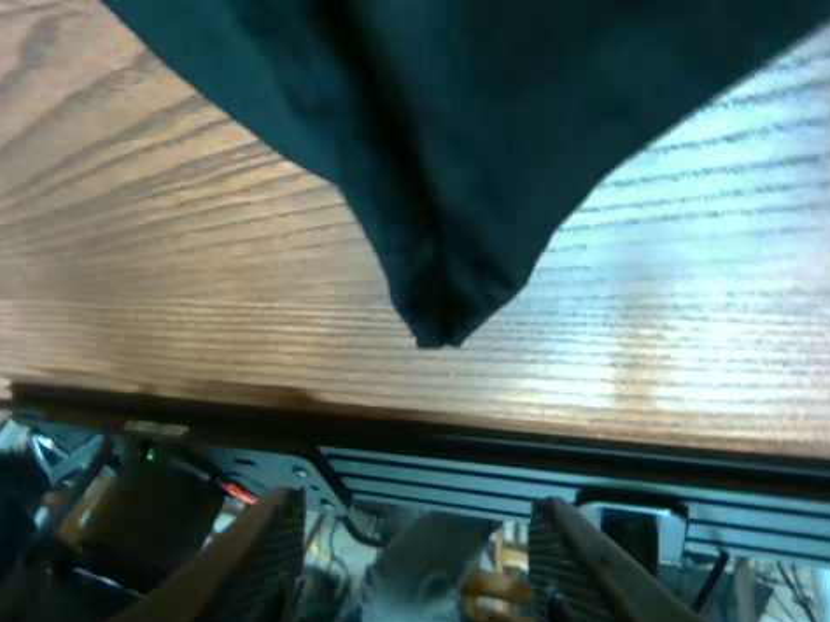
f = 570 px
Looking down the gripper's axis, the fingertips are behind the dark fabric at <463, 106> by 8.6 cm.
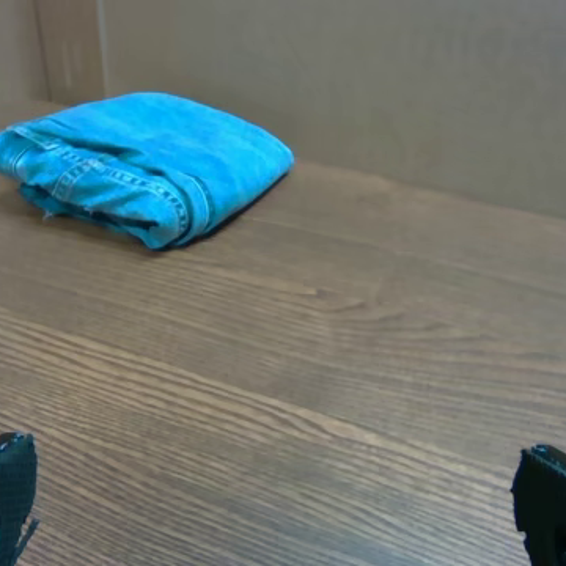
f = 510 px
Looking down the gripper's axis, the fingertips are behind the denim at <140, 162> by 35.7 cm.
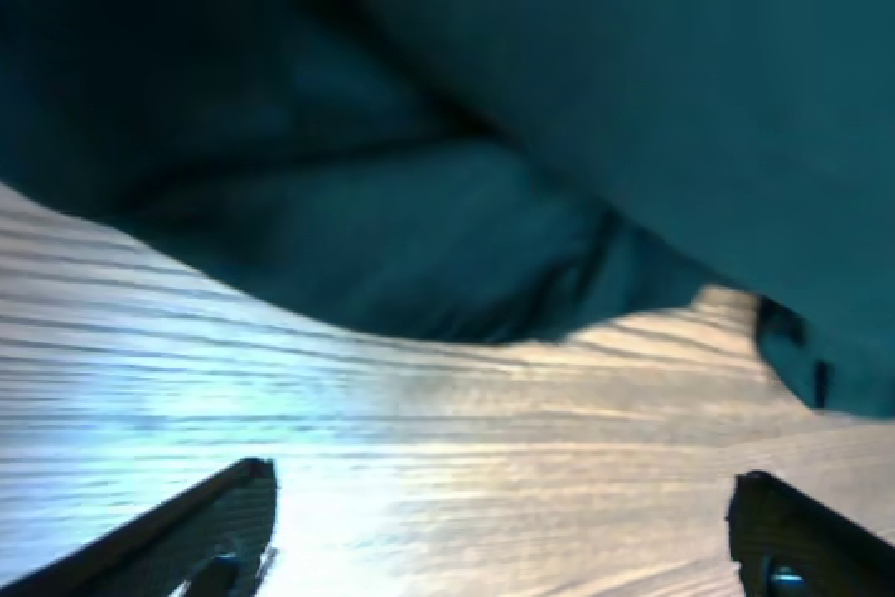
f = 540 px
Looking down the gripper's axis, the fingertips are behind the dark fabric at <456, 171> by 7.1 cm.
